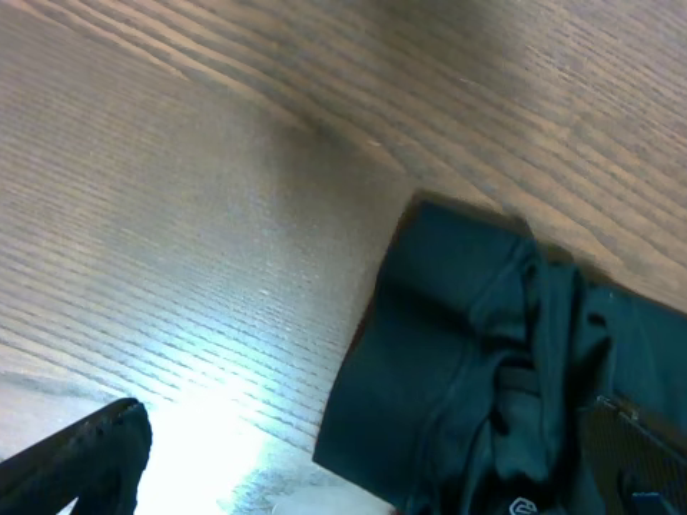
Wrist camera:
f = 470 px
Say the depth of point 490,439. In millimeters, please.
281 millimeters.
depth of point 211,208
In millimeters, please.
270 millimeters.
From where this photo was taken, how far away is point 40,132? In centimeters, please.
26.0 centimeters.
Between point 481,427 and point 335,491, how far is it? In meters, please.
0.097 meters.
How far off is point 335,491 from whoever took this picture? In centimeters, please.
28.2 centimeters.
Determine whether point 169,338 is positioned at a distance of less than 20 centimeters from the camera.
No.
